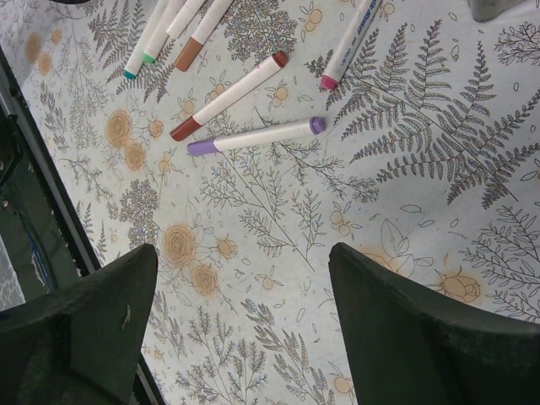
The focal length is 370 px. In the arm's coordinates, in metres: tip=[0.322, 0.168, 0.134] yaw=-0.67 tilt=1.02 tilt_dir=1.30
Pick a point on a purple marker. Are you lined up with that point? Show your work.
Purple marker: pixel (309, 126)
Spot straight below the gripper: (342, 236)
Error right in the image ≈ -0.021 m
Error up in the image ≈ 0.080 m
Image right, in the arm's axes = (cos(yaw), sin(yaw)) = (cos(-0.67), sin(-0.67)) = (0.784, -0.621)
Image up, in the arm's axes = (-sin(yaw), cos(yaw)) = (0.621, 0.784)
Move = error right * image right + error up * image up = -0.021 * (0.784, -0.621) + 0.080 * (0.621, 0.784) = (0.033, 0.076) m
Goal = tip + move = (0.322, 0.168) + (0.033, 0.076) = (0.355, 0.244) m
Distance to move = sqrt(0.033^2 + 0.076^2) = 0.083 m
Lined up (within 0.02 m)? 0.083 >= 0.02, so no
